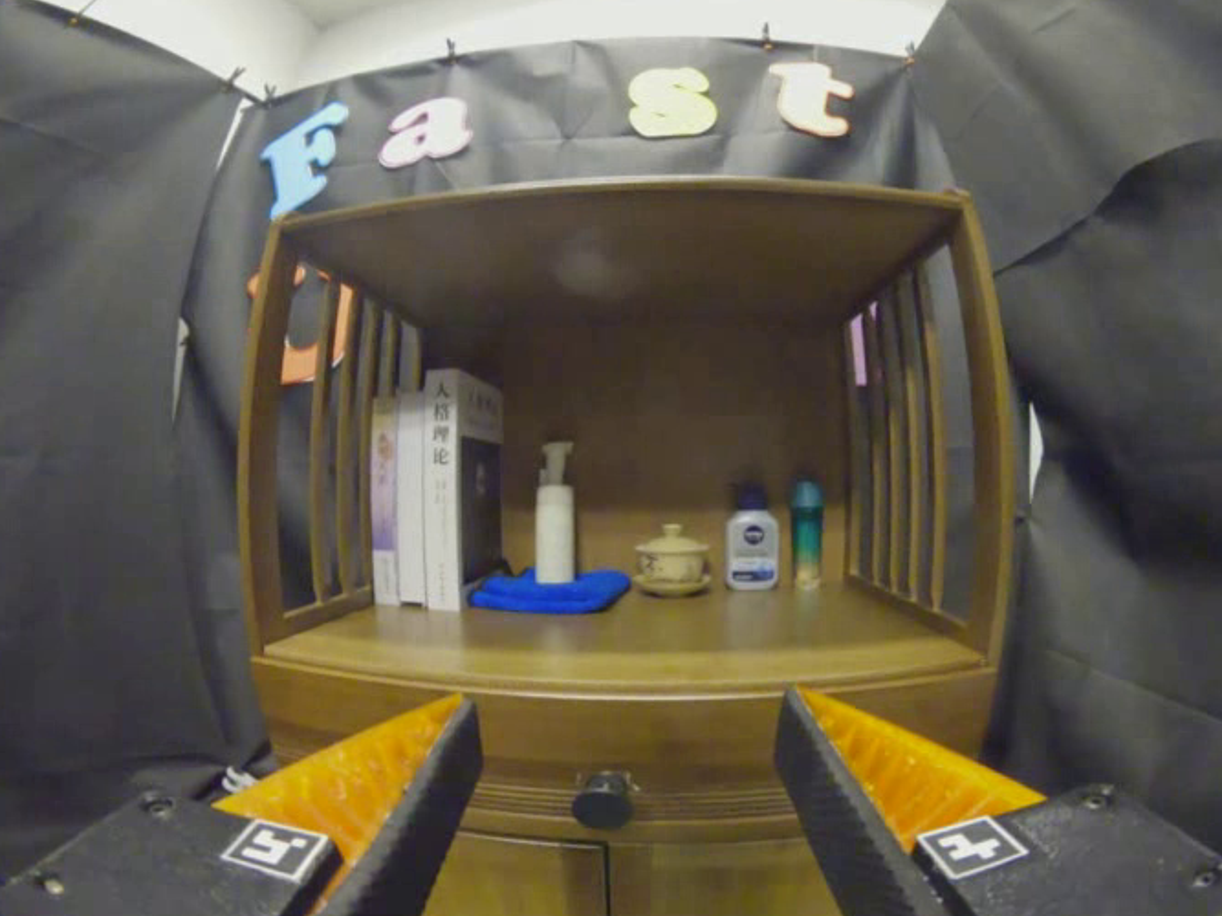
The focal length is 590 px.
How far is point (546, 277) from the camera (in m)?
0.546
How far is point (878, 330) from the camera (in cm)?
56.0
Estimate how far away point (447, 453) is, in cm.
54.8
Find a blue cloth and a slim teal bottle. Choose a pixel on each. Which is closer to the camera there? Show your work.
Blue cloth: at (512, 590), depth ≈ 56.2 cm
Slim teal bottle: at (805, 490), depth ≈ 66.0 cm
Comparison: 56.2 < 66.0
Answer: blue cloth
